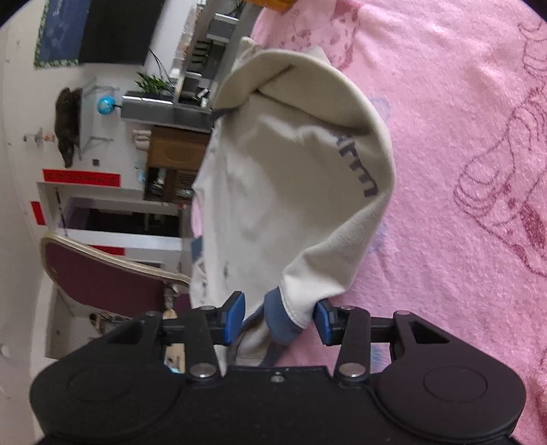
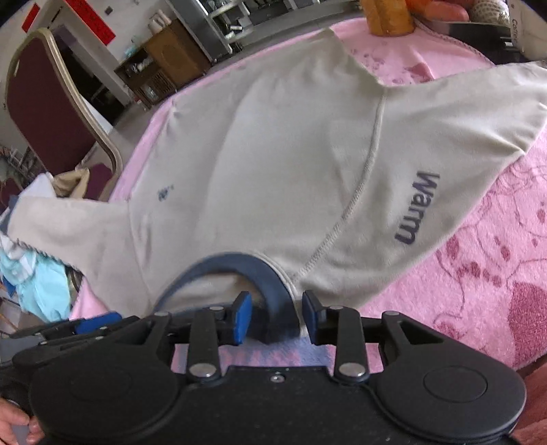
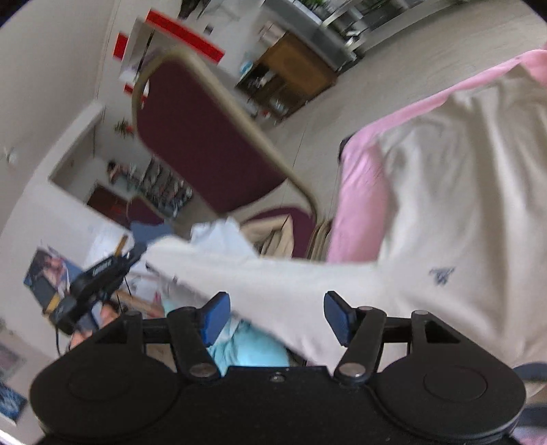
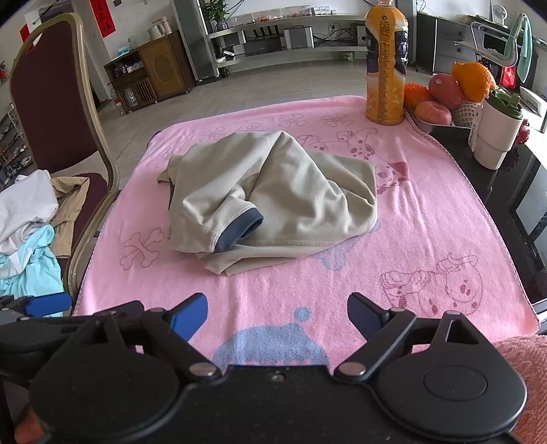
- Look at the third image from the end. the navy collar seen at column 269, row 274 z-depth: 0.200 m
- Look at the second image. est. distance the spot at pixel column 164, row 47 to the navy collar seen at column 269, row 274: 2.425 m
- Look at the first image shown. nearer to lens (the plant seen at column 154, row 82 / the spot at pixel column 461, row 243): the spot at pixel column 461, row 243
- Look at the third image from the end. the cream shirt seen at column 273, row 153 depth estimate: 0.293 m
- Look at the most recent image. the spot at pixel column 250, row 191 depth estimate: 0.369 m
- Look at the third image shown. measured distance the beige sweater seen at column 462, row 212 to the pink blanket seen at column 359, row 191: 0.239 m
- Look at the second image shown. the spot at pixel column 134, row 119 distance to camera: 2.348 m
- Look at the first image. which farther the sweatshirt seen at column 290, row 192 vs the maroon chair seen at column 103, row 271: the maroon chair
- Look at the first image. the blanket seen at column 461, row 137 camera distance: 0.089 m
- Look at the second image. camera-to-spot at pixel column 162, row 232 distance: 0.317 m
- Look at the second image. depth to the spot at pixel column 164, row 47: 1.616 m
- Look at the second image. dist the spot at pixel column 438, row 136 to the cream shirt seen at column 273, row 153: 0.189 m
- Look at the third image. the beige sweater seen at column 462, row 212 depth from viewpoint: 0.304 m
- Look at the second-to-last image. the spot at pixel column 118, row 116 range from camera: 3.232 m
